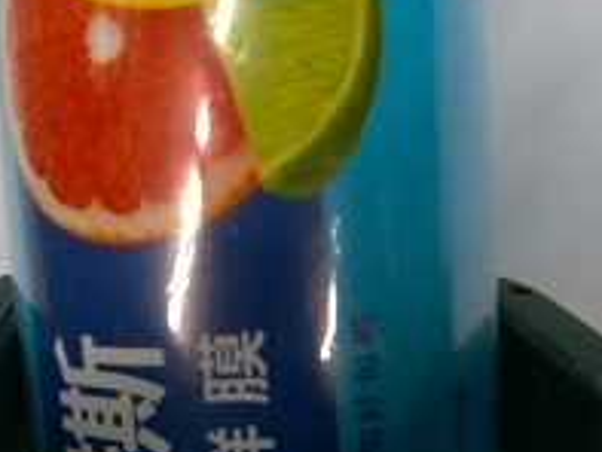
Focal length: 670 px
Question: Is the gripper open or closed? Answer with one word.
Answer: Open

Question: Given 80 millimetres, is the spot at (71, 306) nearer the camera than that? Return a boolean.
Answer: true

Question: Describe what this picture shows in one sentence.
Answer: A shiny blue package with pictures of citrus slices and pale Chinese characters fills most of a close-up view, with dark gripper parts on either side and a plain pale surface behind it.

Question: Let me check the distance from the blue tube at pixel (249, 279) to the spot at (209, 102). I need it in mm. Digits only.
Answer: 14

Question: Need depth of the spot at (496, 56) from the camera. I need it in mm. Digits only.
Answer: 114

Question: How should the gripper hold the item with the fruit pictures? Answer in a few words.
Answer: Gently, by its two sides.

